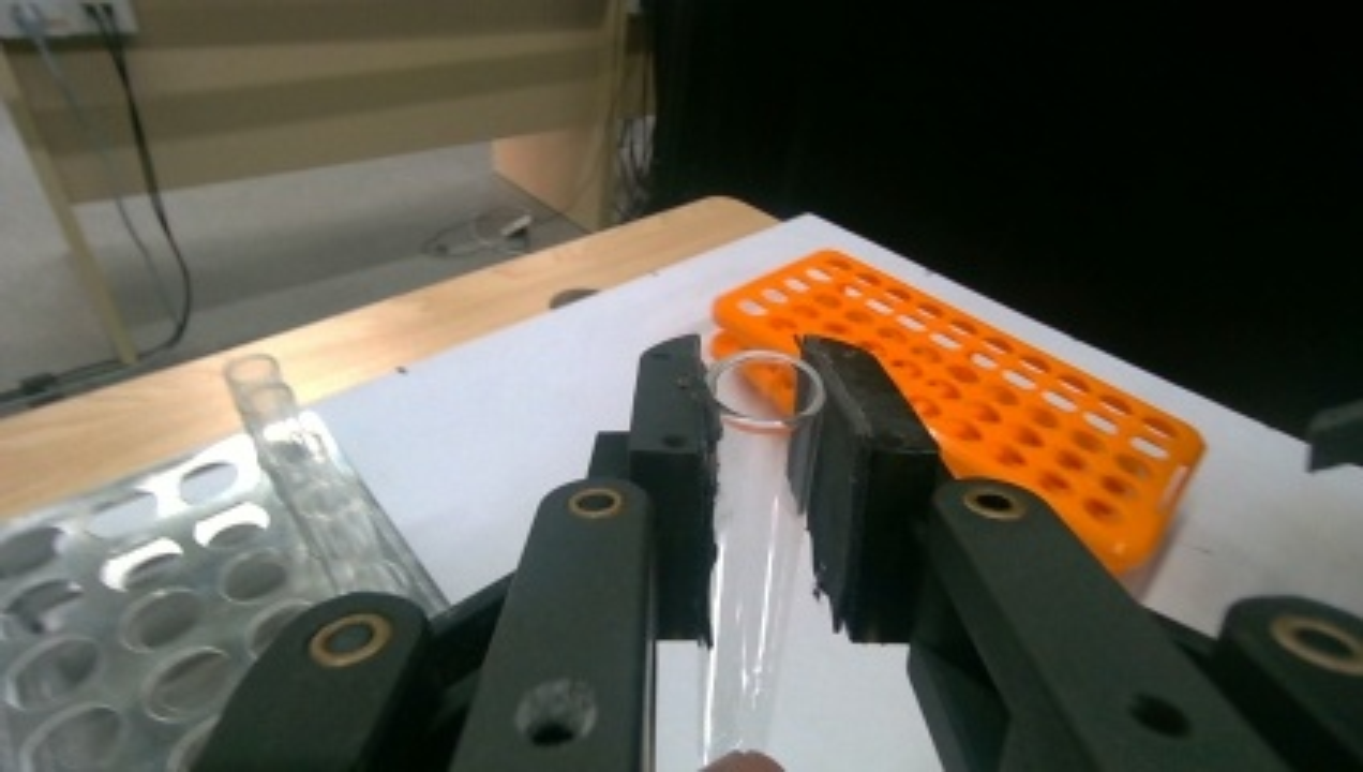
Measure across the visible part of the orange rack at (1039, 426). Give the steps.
True size: about 24.2 cm
Edges: (736, 290), (1170, 507)
Size in pixels = sqrt((1170 - 736)^2 + (507 - 290)^2) = 485 px
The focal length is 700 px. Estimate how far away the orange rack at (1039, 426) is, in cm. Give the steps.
Distance from the camera = focal length * true size / size in pixels = 700 * 24.2 / 485 = 34.9 cm
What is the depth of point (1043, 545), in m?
0.066
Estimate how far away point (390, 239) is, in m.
1.861
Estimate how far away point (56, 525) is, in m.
0.207
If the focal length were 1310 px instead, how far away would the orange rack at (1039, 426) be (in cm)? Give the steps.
Distance from the camera = focal length * true size / size in pixels = 1310 * 24.2 / 485 = 65.4 cm
